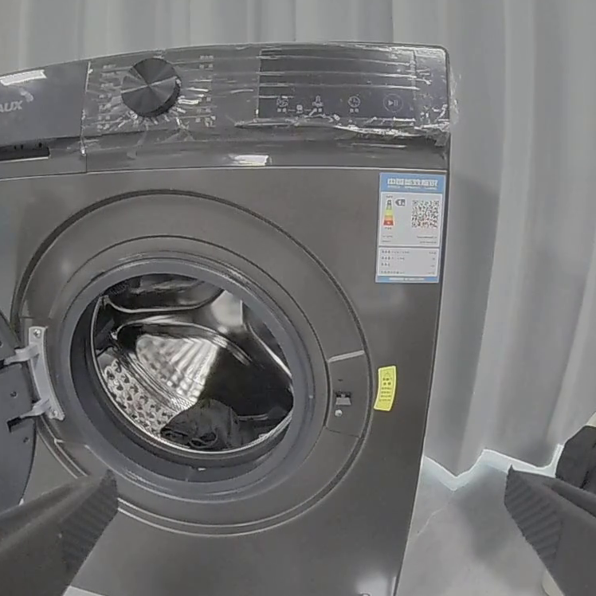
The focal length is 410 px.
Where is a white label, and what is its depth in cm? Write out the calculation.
Position in the image: (411, 201)
Edges: (409, 282), (412, 172)
Size in pixels = sqrt((412 - 409)**2 + (282 - 172)**2) = 110 px
Actual size ~ 11.0 cm
Distance = focal length * actual size / size in pixels = 410 * 11.0 / 110 = 41.0 cm
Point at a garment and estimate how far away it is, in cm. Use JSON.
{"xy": [592, 464], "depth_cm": 47.5}
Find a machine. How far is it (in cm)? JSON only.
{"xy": [231, 281], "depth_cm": 42.9}
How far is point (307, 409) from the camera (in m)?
0.461
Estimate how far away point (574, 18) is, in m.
0.686
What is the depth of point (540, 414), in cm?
89.3
